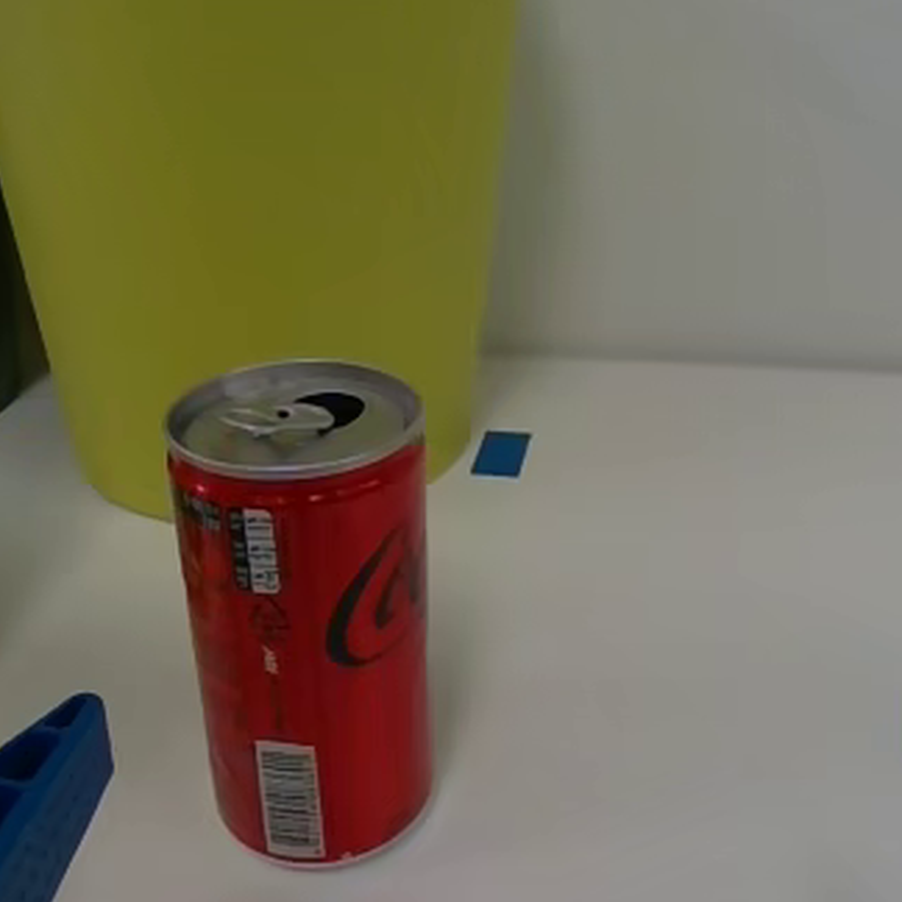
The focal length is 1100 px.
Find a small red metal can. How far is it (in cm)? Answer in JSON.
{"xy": [302, 608], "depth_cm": 21.2}
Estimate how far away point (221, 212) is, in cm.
33.0
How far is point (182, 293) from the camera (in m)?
0.342
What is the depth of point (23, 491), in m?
0.401
